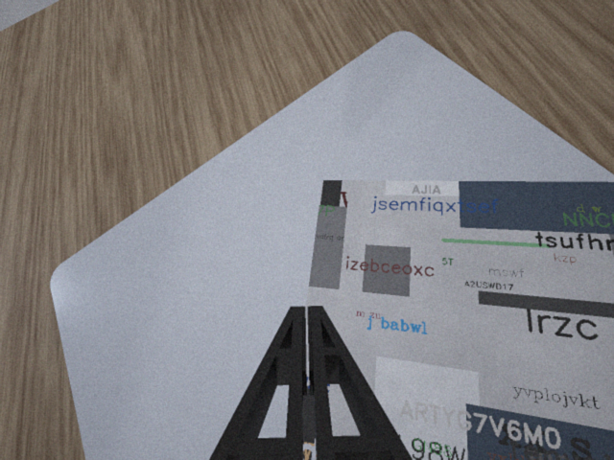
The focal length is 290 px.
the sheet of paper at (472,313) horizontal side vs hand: right
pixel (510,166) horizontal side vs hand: right
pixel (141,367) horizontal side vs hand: left
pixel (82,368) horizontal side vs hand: left
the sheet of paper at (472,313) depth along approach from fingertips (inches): 2.0
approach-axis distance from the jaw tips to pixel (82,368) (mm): 81
